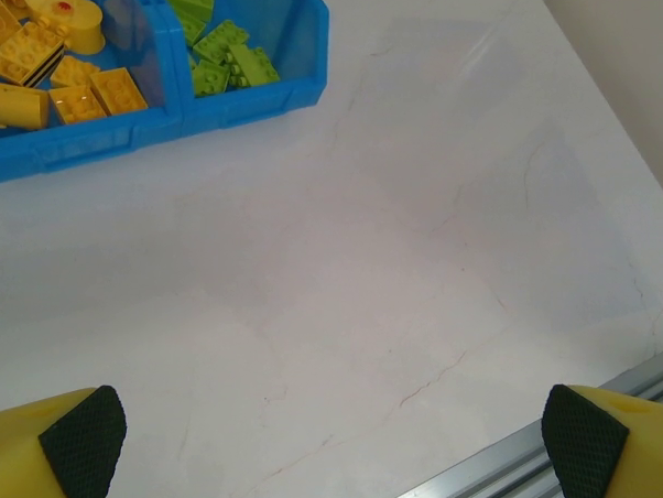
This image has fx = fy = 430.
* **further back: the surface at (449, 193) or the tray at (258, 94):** surface at (449, 193)
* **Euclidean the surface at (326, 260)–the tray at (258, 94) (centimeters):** 16.6
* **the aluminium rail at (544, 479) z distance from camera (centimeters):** 41.2
